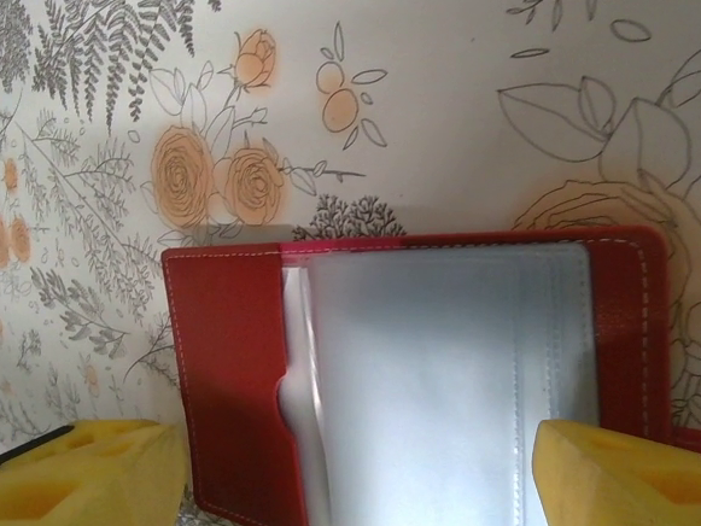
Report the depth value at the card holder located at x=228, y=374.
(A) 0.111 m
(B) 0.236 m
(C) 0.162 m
(C) 0.162 m
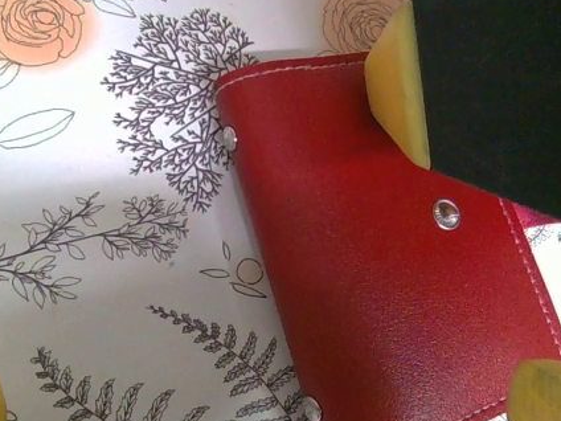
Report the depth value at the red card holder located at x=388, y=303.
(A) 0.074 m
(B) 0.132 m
(B) 0.132 m
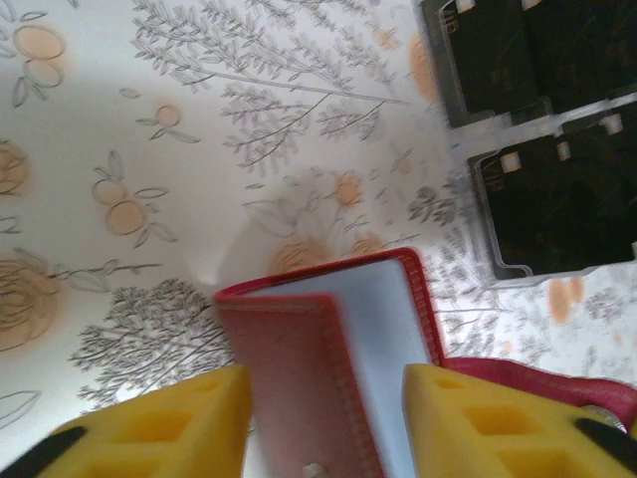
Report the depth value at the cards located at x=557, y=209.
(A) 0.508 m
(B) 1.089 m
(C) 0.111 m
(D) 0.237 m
(D) 0.237 m
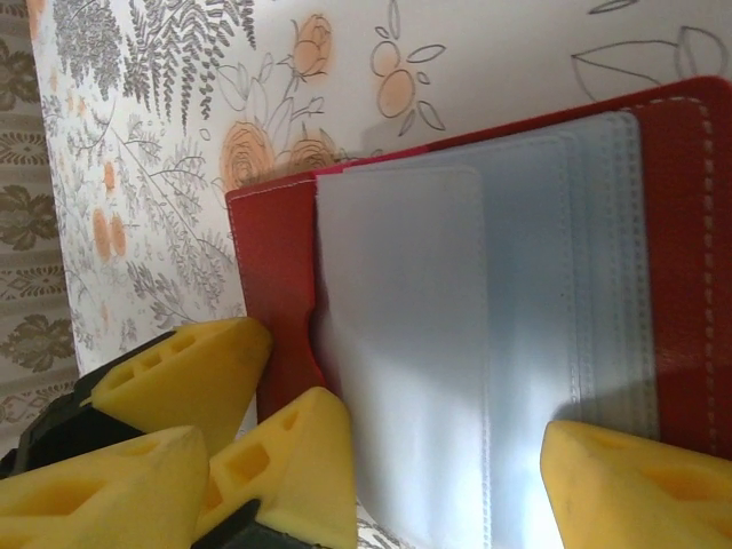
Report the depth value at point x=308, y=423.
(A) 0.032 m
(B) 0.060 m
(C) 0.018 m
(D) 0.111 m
(D) 0.111 m
